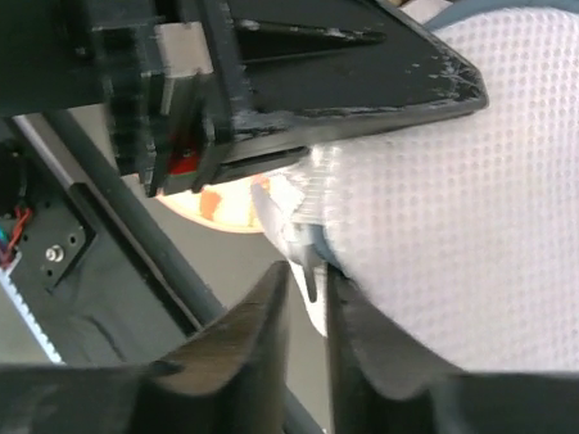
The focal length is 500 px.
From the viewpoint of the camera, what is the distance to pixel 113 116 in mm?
103

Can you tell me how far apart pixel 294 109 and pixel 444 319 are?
0.245ft

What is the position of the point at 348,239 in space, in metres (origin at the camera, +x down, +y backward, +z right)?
(0.006, -0.132, 0.016)

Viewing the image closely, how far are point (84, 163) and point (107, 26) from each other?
1.244ft

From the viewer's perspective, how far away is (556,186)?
156 mm

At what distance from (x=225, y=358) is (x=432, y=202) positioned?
8.3 cm

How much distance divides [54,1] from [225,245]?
268 mm

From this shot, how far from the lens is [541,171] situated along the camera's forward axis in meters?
0.154

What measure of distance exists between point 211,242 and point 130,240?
86 mm

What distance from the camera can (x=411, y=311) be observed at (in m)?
0.140

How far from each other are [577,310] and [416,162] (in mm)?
75

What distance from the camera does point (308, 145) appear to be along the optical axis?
0.424 feet

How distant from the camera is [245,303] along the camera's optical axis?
0.107 metres

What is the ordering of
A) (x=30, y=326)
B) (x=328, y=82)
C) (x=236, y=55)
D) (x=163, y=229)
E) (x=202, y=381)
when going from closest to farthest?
(x=202, y=381) < (x=236, y=55) < (x=328, y=82) < (x=163, y=229) < (x=30, y=326)

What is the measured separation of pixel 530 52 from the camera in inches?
6.01

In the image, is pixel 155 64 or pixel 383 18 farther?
pixel 383 18

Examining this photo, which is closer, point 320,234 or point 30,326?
point 320,234

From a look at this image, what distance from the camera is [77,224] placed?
1.341ft

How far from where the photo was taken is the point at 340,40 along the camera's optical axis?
0.123 metres

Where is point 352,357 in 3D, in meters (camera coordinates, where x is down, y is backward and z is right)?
(0.022, -0.080, 0.010)

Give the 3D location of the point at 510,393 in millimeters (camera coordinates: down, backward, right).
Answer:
(11, -32, 14)

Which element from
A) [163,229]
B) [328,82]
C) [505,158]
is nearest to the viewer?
[328,82]
